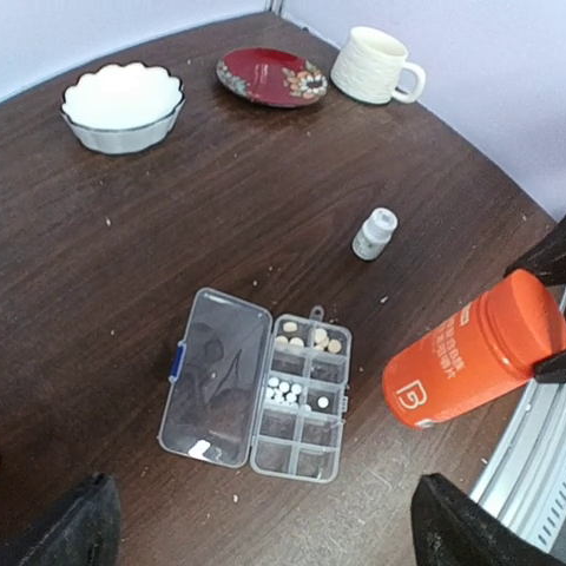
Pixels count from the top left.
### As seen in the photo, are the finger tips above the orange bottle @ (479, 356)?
no

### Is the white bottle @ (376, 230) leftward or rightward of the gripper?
right

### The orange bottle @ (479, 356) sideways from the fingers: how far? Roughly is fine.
0.10 metres to the right

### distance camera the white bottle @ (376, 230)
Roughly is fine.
approx. 0.35 metres

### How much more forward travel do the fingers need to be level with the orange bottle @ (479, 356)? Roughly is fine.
approx. 0.08 metres

